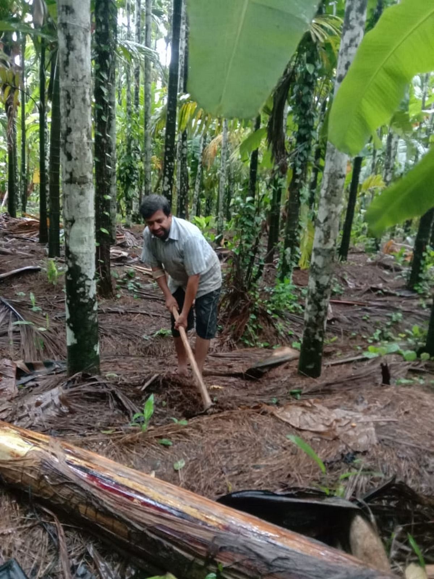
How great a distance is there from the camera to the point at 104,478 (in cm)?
198

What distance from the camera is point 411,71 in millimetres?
1555

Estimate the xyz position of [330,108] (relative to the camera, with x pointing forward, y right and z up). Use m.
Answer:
(1.83, 0.51, 0.81)

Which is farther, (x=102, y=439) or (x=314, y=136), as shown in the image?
(x=314, y=136)

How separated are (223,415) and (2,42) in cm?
823

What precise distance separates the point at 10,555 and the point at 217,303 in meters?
2.68

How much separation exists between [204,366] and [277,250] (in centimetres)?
470

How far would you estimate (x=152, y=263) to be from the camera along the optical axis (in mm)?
3936

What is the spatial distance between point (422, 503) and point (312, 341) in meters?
1.89

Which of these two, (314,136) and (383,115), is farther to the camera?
(314,136)

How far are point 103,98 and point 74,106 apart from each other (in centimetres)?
282

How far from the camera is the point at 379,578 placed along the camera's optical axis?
1.53m

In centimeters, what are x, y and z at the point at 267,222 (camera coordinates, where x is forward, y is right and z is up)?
(628, 78, 104)

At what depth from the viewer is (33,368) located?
3.88 m

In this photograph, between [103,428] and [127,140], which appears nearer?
[103,428]

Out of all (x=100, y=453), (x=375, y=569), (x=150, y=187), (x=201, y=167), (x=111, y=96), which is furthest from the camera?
(x=201, y=167)

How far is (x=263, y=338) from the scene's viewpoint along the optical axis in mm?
5766

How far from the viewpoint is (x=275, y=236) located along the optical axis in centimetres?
843

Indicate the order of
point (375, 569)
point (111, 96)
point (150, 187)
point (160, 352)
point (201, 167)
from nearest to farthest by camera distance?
point (375, 569)
point (160, 352)
point (111, 96)
point (150, 187)
point (201, 167)

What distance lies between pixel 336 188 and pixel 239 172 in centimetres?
1023

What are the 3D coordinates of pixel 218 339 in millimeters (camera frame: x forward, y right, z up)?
(5641, 28, -698)

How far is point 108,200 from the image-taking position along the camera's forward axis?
5773 mm

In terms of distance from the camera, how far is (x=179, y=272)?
3.93 meters
